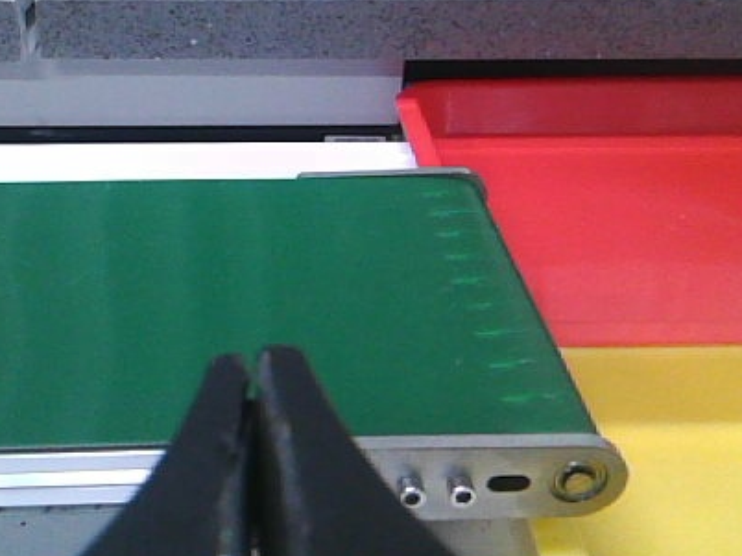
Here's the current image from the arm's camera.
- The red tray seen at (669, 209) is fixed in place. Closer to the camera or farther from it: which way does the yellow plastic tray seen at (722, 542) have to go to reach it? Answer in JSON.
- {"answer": "farther"}
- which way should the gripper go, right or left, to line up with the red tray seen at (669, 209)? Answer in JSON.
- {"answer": "right"}
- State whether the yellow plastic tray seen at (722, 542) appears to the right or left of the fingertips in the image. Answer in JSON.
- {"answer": "right"}
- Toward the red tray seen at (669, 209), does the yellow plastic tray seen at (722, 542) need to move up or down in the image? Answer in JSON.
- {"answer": "up"}
